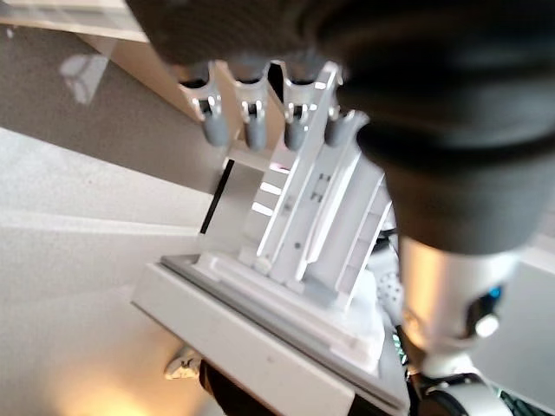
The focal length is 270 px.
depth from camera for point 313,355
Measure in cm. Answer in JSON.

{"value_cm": 23.3}

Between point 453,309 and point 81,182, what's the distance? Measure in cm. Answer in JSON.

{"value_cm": 74.8}

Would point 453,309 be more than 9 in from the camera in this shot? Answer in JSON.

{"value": false}

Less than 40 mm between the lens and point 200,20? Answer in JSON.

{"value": false}

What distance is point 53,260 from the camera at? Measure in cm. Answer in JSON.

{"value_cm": 62.8}

